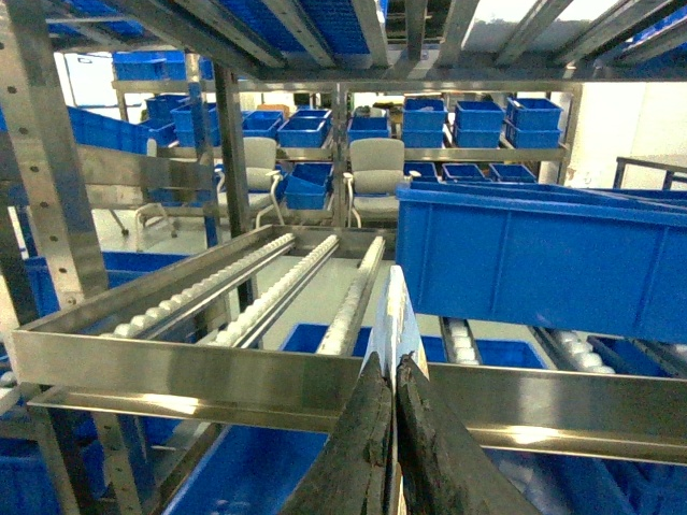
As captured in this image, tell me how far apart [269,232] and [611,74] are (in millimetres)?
1035

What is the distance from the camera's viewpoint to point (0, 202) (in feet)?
2.010

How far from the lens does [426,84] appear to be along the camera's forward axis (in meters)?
1.172

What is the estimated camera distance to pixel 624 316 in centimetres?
56.8

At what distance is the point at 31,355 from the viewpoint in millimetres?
542

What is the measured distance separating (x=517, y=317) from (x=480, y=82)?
2.612 ft

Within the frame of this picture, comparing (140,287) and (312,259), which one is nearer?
(140,287)

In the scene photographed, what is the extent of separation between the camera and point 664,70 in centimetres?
109.4

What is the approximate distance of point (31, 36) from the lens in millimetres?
539

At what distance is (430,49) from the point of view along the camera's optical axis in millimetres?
1124

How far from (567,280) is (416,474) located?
0.565m

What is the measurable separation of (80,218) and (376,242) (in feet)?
2.673

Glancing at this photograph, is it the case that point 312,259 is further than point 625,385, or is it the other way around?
point 312,259

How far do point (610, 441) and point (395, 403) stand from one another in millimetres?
506

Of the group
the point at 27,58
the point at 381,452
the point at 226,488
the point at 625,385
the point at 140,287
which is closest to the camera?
the point at 381,452

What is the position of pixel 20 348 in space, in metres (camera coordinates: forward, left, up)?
(0.541, 0.401, -0.114)

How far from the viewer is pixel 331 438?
71mm

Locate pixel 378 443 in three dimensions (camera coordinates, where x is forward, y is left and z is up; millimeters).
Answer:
(70, -6, -30)

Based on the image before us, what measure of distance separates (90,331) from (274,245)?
2.044 feet

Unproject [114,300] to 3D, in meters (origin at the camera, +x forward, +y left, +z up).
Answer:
(0.687, 0.362, -0.068)

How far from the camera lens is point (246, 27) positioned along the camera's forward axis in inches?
36.44

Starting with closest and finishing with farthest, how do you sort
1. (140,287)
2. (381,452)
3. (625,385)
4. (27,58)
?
1. (381,452)
2. (625,385)
3. (27,58)
4. (140,287)

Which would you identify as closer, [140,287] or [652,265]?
[652,265]
